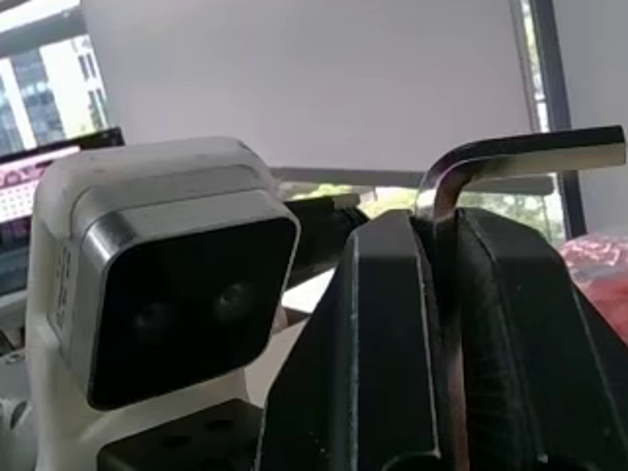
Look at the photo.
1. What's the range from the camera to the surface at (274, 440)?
0.064 m
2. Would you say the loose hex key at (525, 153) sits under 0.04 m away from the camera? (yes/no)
no
